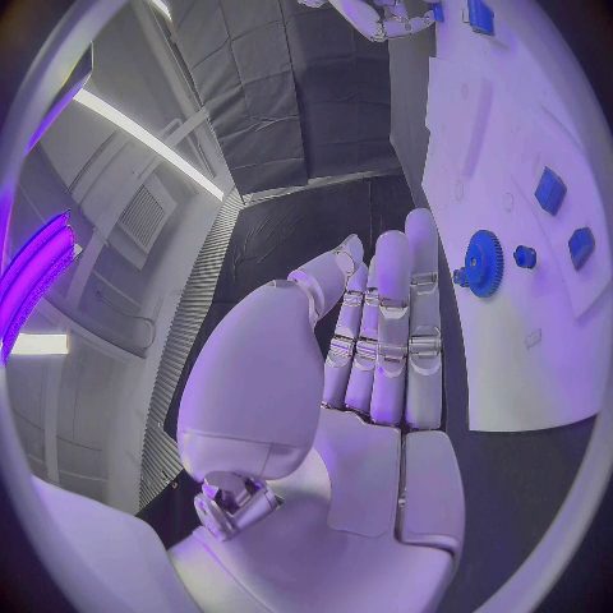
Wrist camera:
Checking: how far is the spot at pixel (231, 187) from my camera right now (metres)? 1.695 m
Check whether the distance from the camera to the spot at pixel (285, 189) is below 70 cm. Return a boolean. false
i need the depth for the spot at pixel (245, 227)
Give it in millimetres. 1209 mm
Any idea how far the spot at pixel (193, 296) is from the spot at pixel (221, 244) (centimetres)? 39.2 cm
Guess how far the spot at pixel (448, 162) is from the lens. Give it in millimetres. 180 mm
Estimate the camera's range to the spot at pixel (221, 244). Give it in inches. 48.4 in
